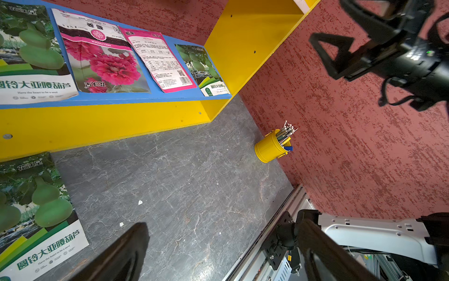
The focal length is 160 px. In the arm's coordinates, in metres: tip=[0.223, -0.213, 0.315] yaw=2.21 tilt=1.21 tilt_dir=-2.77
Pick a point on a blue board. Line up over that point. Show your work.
Blue board: pixel (86, 98)
Where the gripper would land: (128, 256)
Gap right in the image ≈ -0.142 m
Gap up in the image ≈ 0.174 m
Image right, in the arm's axes = (cos(yaw), sin(yaw)) = (cos(2.21), sin(2.21)) = (-0.597, 0.803)
Image up, in the arm's axes = (-sin(yaw), cos(yaw)) = (-0.803, -0.597)
Move = gap right * image right + gap up * image up = -0.142 * (-0.597, 0.803) + 0.174 * (-0.803, -0.597) = (-0.055, -0.218) m
Target = tip + move = (0.223, -0.213) + (-0.055, -0.218) = (0.168, -0.431) m
Distance to move = sqrt((-0.055)^2 + (-0.218)^2) = 0.225 m
Lined up to begin with (within 0.02 m)? 0.225 >= 0.02, so no
